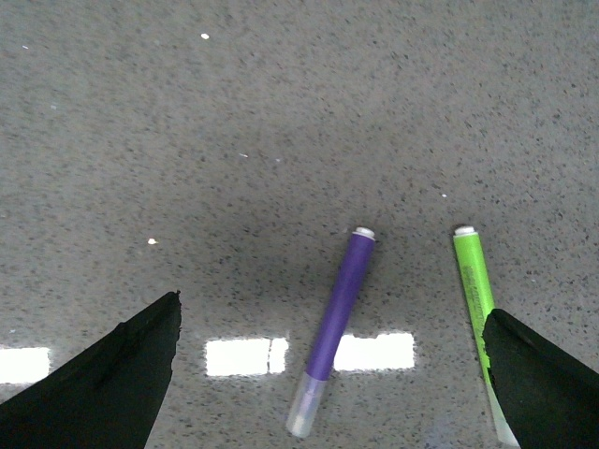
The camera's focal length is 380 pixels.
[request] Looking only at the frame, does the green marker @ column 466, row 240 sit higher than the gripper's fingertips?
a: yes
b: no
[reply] a
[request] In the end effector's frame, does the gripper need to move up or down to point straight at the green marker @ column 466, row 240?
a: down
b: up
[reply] a
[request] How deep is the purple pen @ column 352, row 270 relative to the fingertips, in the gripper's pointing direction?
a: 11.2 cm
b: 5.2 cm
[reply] a
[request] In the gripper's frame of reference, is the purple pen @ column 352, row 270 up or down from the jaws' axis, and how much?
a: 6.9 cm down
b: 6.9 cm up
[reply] a
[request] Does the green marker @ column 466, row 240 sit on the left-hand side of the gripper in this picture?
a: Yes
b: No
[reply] b
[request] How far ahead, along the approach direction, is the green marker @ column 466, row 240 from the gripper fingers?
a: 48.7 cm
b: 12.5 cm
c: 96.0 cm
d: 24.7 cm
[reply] b
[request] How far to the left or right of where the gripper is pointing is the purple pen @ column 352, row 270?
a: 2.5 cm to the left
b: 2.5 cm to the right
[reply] b
